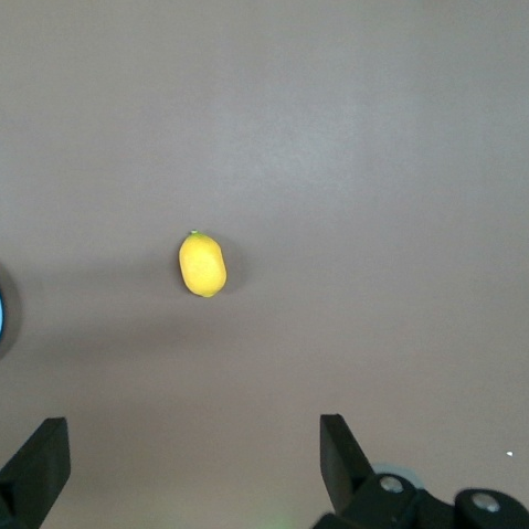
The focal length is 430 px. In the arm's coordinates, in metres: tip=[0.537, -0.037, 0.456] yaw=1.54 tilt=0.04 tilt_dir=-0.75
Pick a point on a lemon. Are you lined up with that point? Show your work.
Lemon: at (202, 264)
Where the gripper would land: (219, 267)
Gap right in the image ≈ -0.022 m
Gap up in the image ≈ 0.005 m
Image right, in the arm's axes = (cos(yaw), sin(yaw)) = (cos(1.54), sin(1.54)) = (0.031, 1.000)
Image up, in the arm's axes = (-sin(yaw), cos(yaw)) = (-1.000, 0.031)
Move = gap right · image right + gap up · image up = -0.022 · (0.031, 1.000) + 0.005 · (-1.000, 0.031) = (-0.006, -0.022) m
Target = tip + move = (0.537, -0.037) + (-0.006, -0.022) = (0.531, -0.059) m
Distance to move = √((-0.006)² + (-0.022)²) = 0.023 m
Lined up (within 0.02 m)? 0.023 ≥ 0.02, so no
